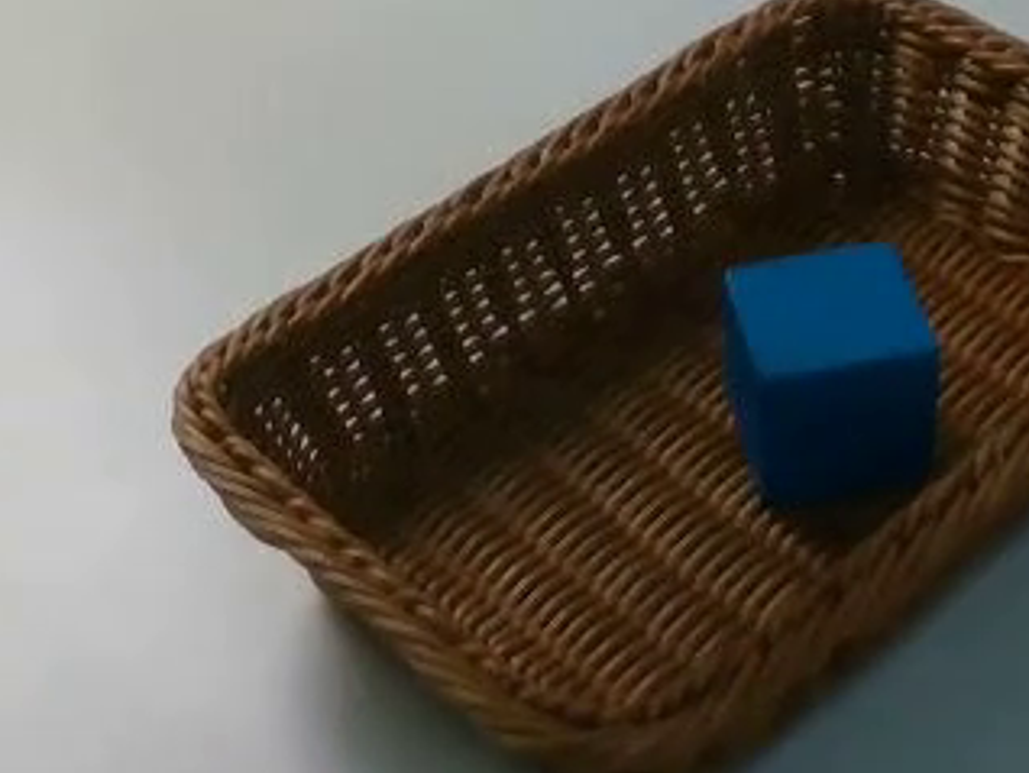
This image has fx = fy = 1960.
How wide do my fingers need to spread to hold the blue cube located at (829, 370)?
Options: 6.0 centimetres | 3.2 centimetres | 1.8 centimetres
6.0 centimetres
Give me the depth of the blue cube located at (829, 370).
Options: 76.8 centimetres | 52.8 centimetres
52.8 centimetres
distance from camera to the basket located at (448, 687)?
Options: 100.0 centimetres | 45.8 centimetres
45.8 centimetres
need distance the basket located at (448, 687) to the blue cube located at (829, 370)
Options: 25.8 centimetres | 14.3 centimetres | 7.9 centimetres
14.3 centimetres
